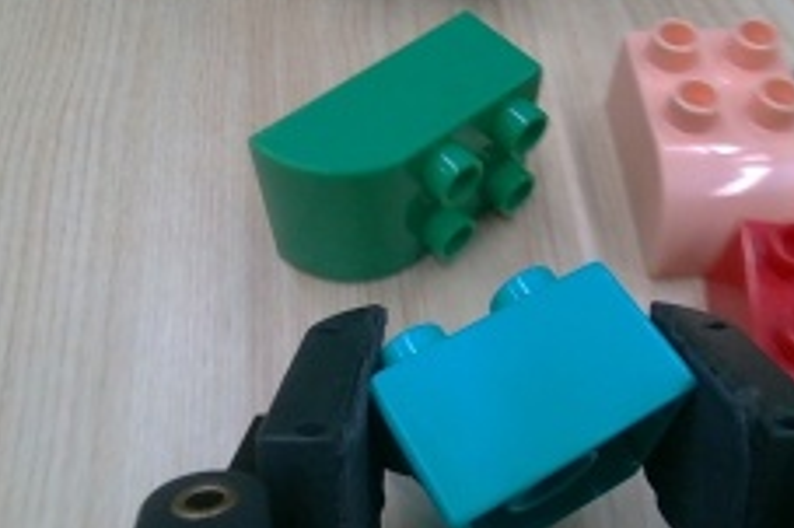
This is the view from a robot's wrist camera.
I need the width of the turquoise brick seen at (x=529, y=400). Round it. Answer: Approx. 3 centimeters
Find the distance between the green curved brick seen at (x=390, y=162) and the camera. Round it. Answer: Approx. 12 centimeters
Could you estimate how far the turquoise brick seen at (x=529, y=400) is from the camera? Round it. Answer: Approx. 8 centimeters
